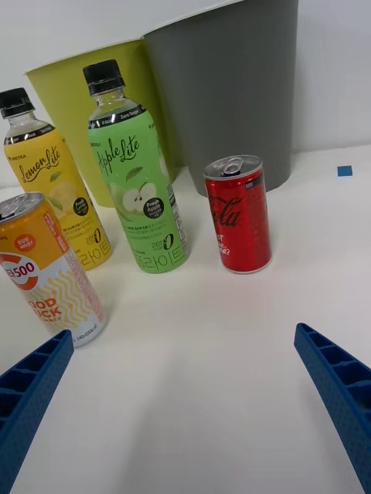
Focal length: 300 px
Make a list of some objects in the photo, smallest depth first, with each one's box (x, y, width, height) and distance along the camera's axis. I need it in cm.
1. orange and white can: [0, 192, 105, 155], 22.0 cm
2. red soda can: [204, 155, 67, 118], 25.0 cm
3. green bottle: [83, 59, 105, 214], 25.9 cm
4. yellow bottle: [0, 88, 111, 182], 30.3 cm
5. gray bin: [145, 0, 153, 195], 34.9 cm

